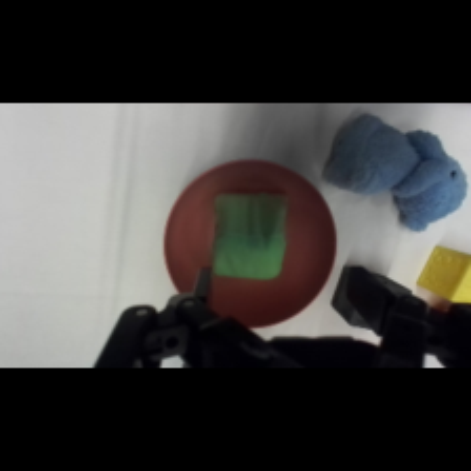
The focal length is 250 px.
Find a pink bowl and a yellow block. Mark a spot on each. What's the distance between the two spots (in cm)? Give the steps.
Pink bowl: at (303, 278), depth ≈ 28.9 cm
Yellow block: at (446, 272), depth ≈ 29.6 cm
Difference in the image plane ≈ 16.9 cm
Depth difference = 29.6 − 28.9 = 0.7 cm
Total distance = √(difference in the image plane² + depth difference²) = √(16.9² + 0.7²) = 16.9 cm
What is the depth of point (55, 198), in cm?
30.0
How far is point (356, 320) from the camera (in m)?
0.284
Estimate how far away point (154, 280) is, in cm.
32.2
